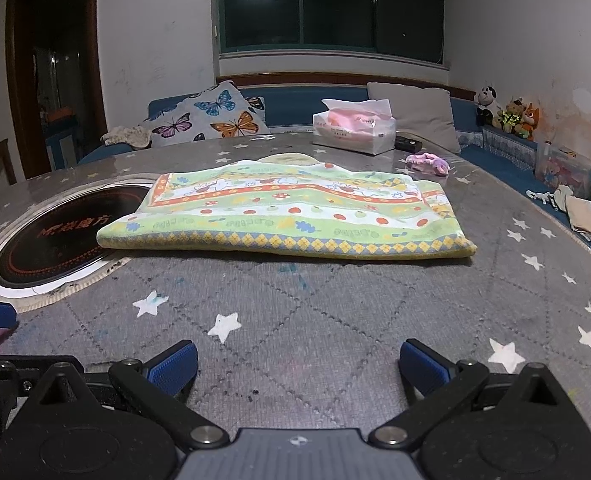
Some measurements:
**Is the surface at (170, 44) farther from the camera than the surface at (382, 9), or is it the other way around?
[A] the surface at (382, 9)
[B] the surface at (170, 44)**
A

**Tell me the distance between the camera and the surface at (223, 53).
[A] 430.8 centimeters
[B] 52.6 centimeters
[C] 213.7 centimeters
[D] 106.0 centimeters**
C

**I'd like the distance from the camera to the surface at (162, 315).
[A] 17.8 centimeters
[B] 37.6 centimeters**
A

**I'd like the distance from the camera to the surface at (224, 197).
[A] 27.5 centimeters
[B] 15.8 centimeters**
A

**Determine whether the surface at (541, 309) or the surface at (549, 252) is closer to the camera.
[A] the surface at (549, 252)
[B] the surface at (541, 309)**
B

